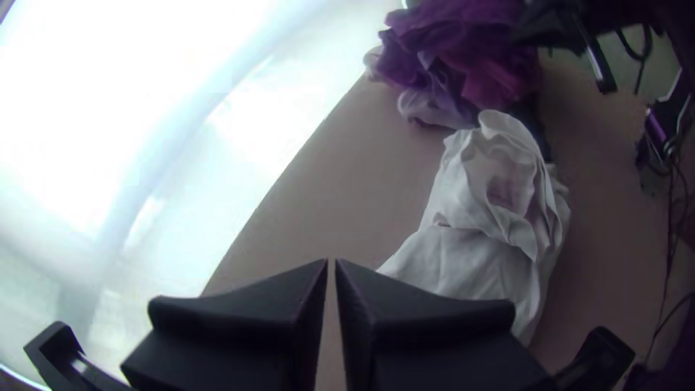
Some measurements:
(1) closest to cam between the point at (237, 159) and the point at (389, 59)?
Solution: The point at (389, 59)
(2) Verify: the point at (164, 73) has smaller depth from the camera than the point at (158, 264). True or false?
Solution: True
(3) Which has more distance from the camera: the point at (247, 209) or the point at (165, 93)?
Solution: The point at (247, 209)
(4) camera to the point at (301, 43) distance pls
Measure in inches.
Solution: 23 inches
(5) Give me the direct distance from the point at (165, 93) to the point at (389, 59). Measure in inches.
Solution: 18 inches
